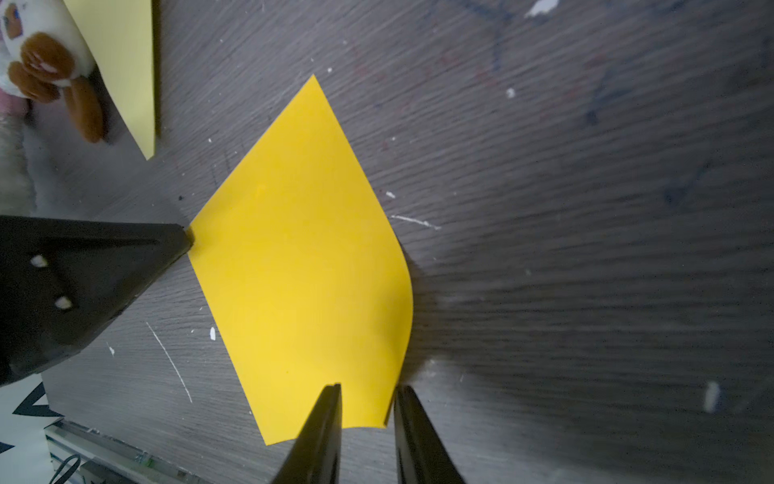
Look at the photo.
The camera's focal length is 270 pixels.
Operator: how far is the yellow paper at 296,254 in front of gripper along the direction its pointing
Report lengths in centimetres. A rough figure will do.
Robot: 6 centimetres
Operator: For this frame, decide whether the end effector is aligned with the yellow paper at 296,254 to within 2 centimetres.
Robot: no
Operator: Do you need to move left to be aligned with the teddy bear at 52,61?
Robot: yes
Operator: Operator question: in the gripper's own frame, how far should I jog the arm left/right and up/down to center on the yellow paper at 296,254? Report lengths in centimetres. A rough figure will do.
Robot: left: 4 centimetres, then up: 2 centimetres
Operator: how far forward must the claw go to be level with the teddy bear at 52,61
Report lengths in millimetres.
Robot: 155 millimetres
